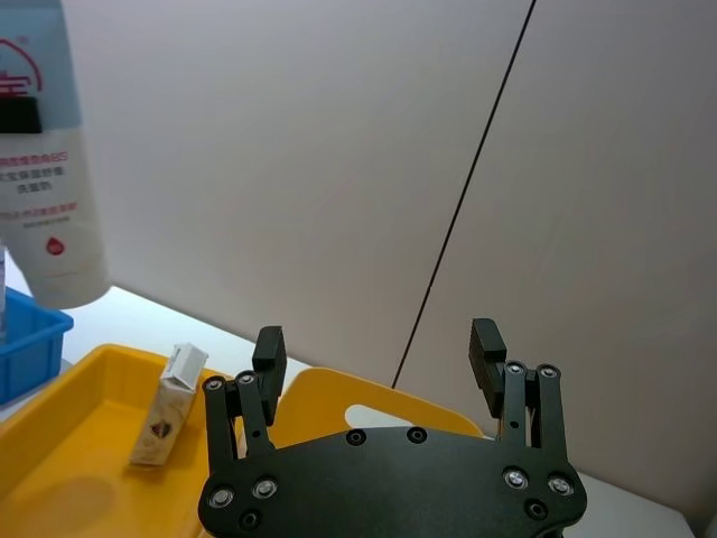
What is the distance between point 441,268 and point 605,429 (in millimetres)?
330

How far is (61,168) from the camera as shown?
0.231 meters

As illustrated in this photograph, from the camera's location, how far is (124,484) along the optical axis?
0.406 metres

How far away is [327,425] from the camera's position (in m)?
0.487

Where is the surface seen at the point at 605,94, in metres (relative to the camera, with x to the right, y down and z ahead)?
(0.260, -0.184, 0.462)

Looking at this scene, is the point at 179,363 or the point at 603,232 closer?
the point at 179,363

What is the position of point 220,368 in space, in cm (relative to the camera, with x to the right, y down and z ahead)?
(-19.4, 13.8, 60.9)

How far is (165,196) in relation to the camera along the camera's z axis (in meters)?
0.640

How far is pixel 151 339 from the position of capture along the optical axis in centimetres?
61.6

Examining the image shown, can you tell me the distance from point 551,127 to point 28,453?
1.973 feet

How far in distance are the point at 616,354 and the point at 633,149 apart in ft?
0.868

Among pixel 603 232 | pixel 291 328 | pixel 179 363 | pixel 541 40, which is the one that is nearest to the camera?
pixel 179 363

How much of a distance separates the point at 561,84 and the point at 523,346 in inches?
13.09

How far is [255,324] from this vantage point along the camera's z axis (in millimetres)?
683

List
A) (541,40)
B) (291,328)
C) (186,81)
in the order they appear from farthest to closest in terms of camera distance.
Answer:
(291,328), (186,81), (541,40)

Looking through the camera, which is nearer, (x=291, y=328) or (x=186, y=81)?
(x=186, y=81)

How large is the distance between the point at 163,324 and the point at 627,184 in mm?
641

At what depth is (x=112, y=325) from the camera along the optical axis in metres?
0.614

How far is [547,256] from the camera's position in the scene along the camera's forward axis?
21.52 inches

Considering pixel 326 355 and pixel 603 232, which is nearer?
pixel 603 232

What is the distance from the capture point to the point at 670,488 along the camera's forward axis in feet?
2.047

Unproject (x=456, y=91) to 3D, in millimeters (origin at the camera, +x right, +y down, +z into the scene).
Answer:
(110, -203, 504)

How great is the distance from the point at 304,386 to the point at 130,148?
0.431 m
